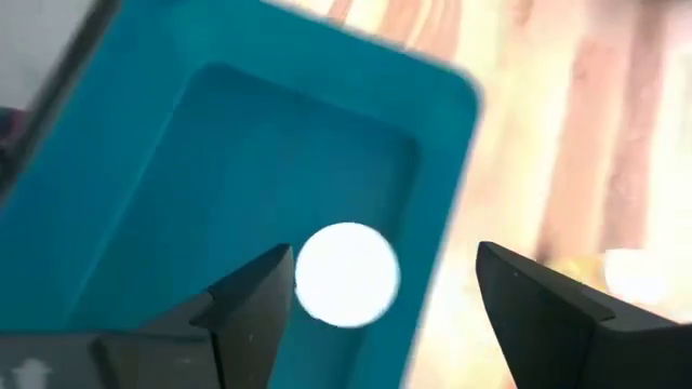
Input: How far is the blue bin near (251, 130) laterally from where the fingertips are?
Options: right: 0.076 metres | left: 0.076 metres
Output: left: 0.076 metres
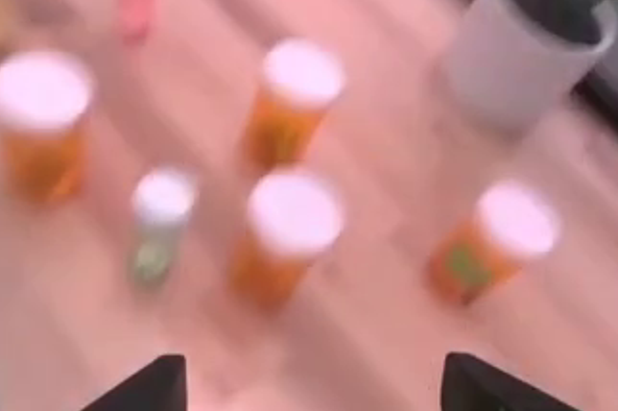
Input: How far is the white cap near (39, 89) laterally from where the fingertips are?
Options: left: 0.108 metres | right: 0.108 metres
Output: left: 0.108 metres
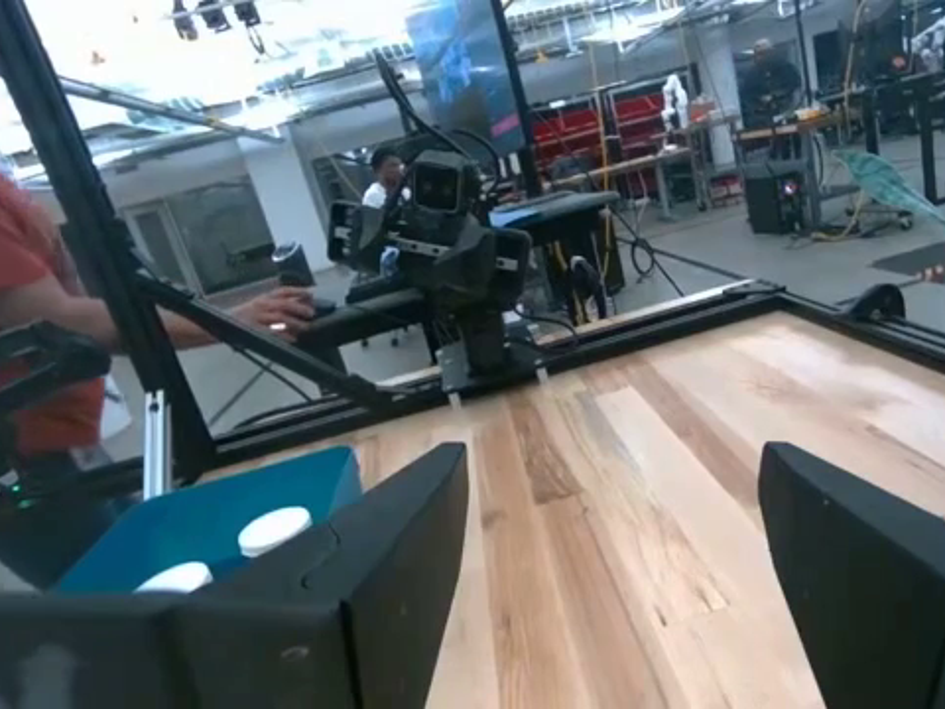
Input: How far is the round white cap near (189, 572) laterally from where the fingertips are?
Options: left: 0.227 metres | right: 0.227 metres
Output: left: 0.227 metres
